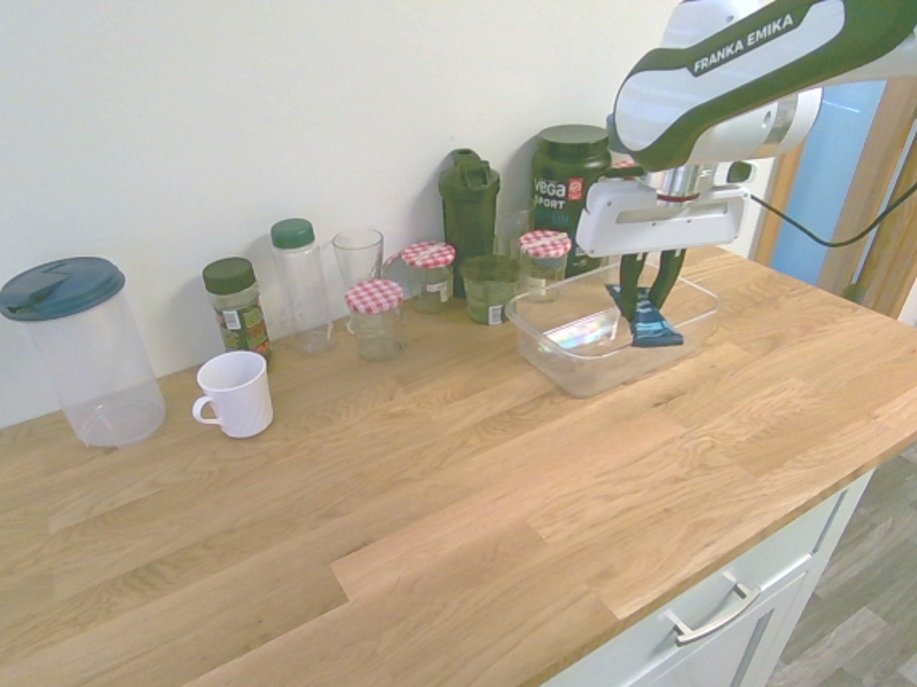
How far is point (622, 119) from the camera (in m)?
0.556
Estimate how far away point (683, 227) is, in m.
0.721
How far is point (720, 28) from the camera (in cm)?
57.6
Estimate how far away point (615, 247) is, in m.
0.717
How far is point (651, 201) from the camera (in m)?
0.693
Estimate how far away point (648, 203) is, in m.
0.693
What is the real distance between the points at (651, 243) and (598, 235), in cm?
7.0
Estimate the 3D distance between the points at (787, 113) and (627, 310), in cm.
29.0
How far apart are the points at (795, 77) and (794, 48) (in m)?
0.018
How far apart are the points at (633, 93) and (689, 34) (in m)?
0.119
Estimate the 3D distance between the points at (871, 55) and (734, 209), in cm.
34.5
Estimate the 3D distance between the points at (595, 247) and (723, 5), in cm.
24.6
